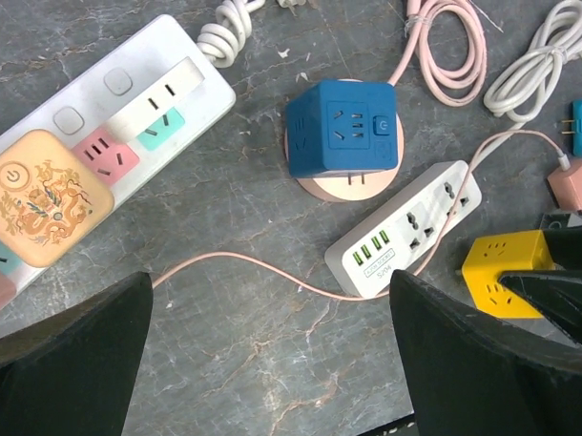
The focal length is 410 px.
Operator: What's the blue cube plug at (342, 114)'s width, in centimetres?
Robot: around 7.8 cm
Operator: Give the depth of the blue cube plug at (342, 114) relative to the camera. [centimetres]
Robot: around 27.2 cm
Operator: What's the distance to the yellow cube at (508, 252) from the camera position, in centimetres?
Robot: around 37.1 cm
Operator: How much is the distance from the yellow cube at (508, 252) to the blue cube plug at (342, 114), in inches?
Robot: around 8.5 in
